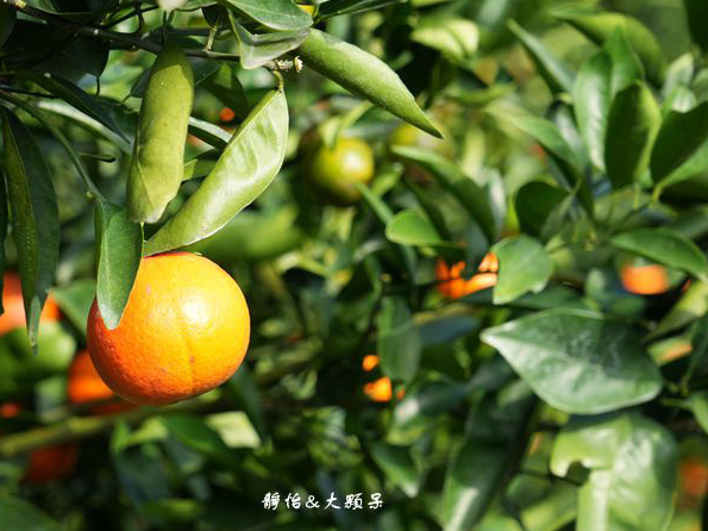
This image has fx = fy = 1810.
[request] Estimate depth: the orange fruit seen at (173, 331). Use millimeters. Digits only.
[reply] 651
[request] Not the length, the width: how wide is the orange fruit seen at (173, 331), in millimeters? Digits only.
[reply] 59
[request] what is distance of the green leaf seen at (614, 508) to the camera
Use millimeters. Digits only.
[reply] 826
